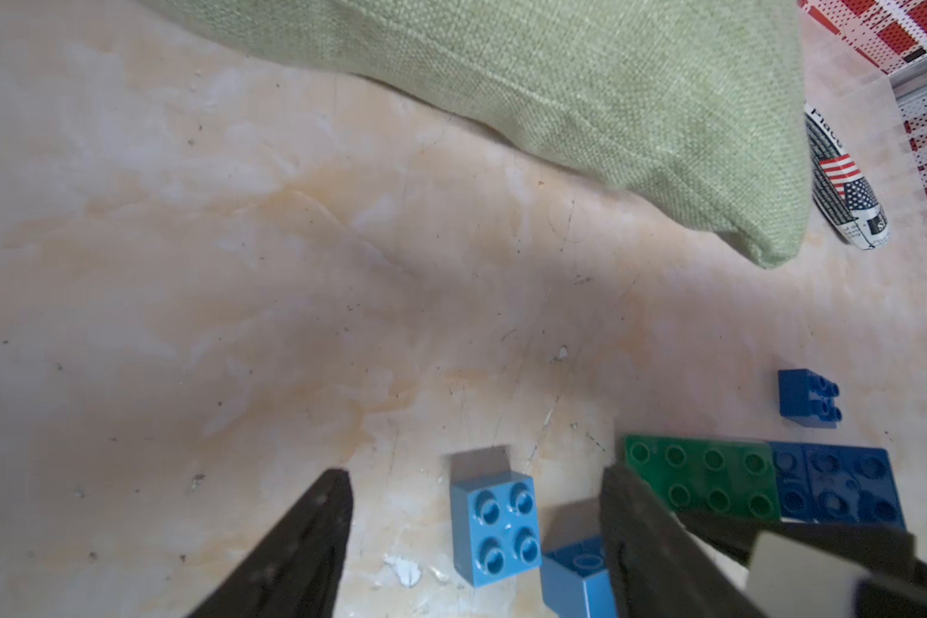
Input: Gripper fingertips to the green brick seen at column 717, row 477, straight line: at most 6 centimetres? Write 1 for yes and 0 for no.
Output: 0
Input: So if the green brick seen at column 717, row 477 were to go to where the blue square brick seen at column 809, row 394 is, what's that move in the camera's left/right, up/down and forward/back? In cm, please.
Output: Right 11.7 centimetres; up 0.8 centimetres; forward 8.9 centimetres.
